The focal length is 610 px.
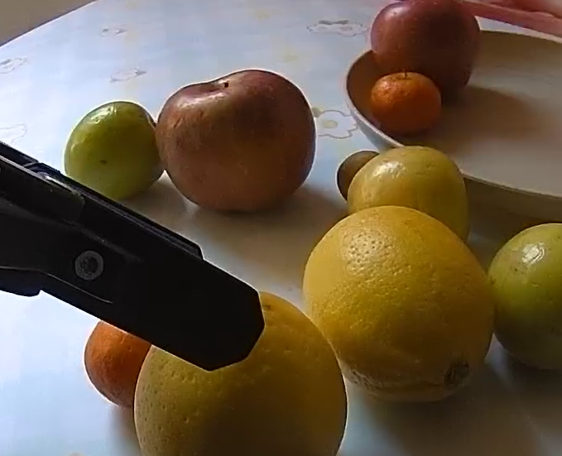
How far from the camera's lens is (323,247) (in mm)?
189

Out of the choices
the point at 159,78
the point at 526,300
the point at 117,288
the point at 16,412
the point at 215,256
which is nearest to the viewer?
the point at 117,288

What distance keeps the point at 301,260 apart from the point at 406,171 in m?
0.06

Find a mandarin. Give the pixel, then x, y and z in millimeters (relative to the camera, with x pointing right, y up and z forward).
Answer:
[115,363], at (-49, -40, 177)

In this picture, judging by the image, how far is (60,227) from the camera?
0.295 feet

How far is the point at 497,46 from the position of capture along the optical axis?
0.37m

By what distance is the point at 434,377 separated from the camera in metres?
0.16

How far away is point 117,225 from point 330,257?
0.09 metres

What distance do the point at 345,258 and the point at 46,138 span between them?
9.97 inches

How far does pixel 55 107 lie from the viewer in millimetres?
396

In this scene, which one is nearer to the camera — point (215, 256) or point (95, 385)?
point (95, 385)

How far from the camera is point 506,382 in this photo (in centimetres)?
19.1

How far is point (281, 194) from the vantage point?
0.26 meters

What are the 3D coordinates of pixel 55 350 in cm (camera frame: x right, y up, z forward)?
(-8.4, -4.4, 21.8)

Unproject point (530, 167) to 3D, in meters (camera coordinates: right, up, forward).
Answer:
(0.121, 0.034, 0.287)

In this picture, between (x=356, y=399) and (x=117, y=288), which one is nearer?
(x=117, y=288)

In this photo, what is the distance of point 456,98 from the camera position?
344mm

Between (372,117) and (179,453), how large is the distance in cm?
22.9
